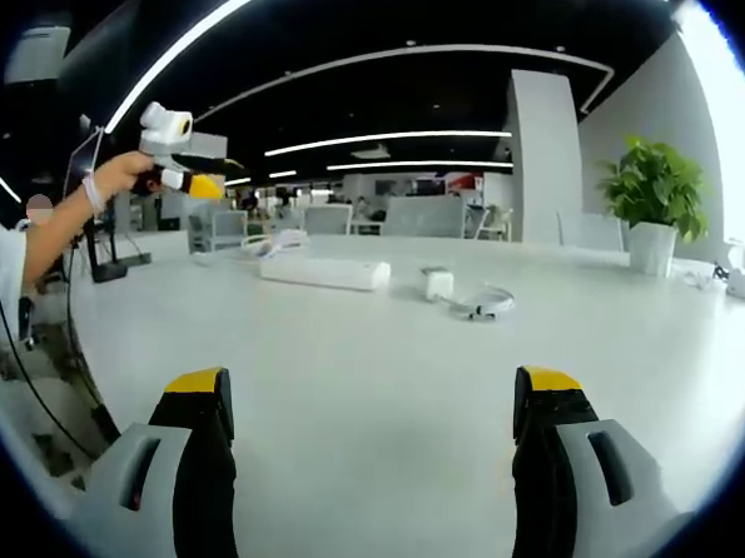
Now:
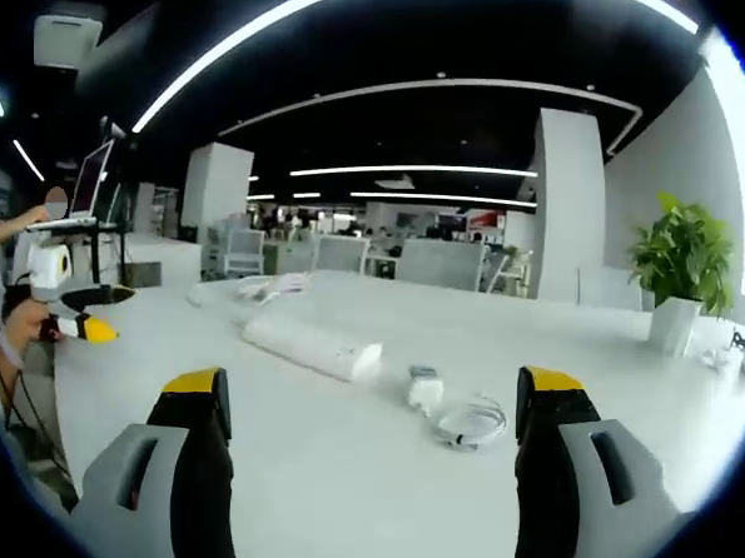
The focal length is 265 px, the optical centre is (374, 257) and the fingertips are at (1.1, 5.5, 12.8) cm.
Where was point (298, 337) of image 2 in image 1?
[315, 264]
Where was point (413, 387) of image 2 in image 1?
[429, 281]
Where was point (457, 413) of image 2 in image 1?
[472, 295]
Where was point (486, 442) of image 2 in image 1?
[502, 311]
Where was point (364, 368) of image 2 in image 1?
[380, 280]
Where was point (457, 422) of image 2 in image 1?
[473, 300]
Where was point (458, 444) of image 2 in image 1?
[478, 315]
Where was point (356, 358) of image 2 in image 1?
[371, 271]
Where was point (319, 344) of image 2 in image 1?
[334, 267]
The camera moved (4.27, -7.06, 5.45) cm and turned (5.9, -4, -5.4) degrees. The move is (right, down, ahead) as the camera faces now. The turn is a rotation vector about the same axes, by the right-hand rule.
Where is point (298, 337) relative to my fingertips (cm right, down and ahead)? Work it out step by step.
Same point in image 1: (315, 264)
Lens distortion: too large to triangulate
Depth ≈ 35.7 cm
Right of the camera ≈ -10.9 cm
Down from the camera ≈ 11.5 cm
From the fingertips = (right, down, depth) − fingertips = (-10.9, 11.5, 35.7) − (1.1, 5.5, 12.8) = (-12.0, 6.0, 22.9) cm
Between the fingers? no
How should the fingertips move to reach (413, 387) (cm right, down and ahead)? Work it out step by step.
Same point in image 1: (429, 281)
Lens distortion: too large to triangulate
Depth ≈ 25.0 cm
Right of the camera ≈ 4.1 cm
Down from the camera ≈ 13.7 cm
From the fingertips = (right, down, depth) − fingertips = (4.1, 13.7, 25.0) − (1.1, 5.5, 12.8) = (3.0, 8.2, 12.2) cm
Between the fingers? no
